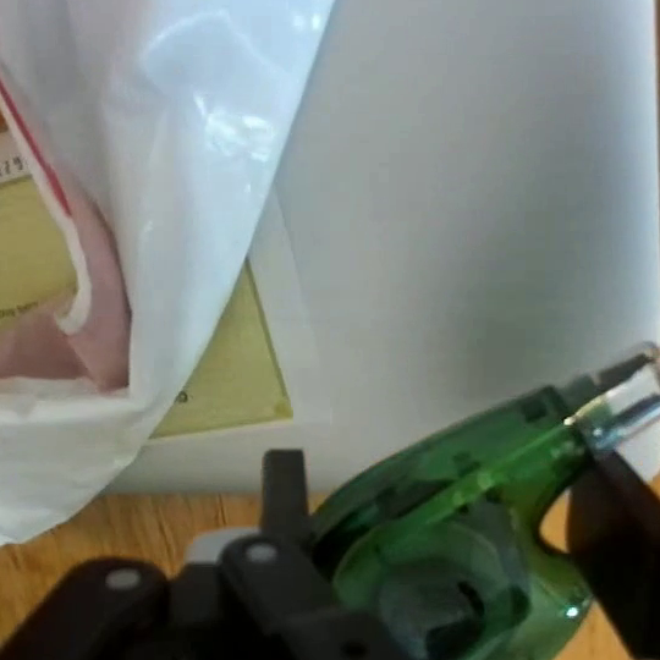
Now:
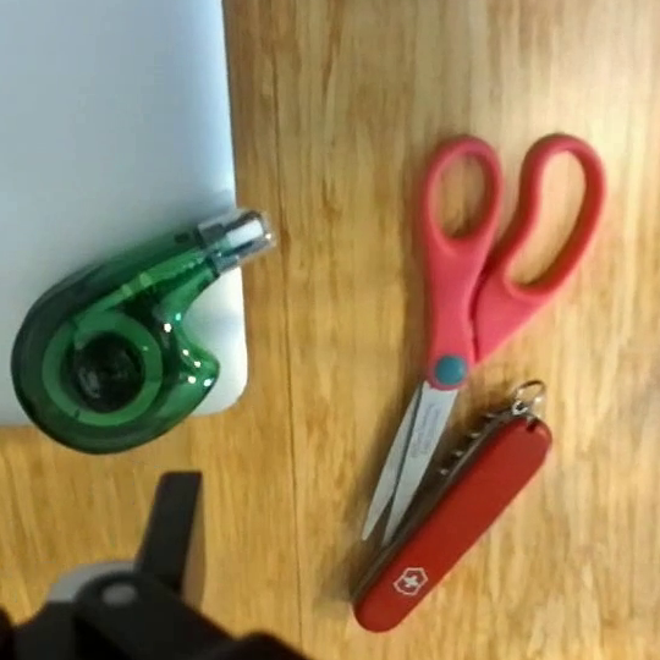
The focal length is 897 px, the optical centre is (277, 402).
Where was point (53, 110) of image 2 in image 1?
[428, 130]
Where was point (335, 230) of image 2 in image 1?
out of view
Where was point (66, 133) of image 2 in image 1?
[443, 156]
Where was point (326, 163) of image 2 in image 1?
out of view
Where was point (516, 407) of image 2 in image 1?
out of view
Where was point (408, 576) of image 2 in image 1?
out of view
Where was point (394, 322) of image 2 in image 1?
out of view
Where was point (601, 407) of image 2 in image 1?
out of view
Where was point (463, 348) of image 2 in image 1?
out of view
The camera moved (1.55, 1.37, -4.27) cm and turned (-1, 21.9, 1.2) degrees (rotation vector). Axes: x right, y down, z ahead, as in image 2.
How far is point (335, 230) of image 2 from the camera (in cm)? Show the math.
In image 1: out of view, so can't triangulate
Depth by eye ≈ 26.3 cm
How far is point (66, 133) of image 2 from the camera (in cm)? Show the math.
In image 1: (443, 156)
Lens distortion: small
With the camera's turn undone = (443, 156) rotated by (1, -21.9, -1.2) degrees = (90, 138)
Shift in x = 90 − 66 = 24 px
Pixels from centre = 90 − 277 = -187 px
Depth = (focal length × move right − pixels from centre × move ahead) / shift = (897 × 1.55 − (-187) × (-4.27)) / 24 = (1390.35 − 798.49) / 24 = 591.86 / 24 = 24.7 cm
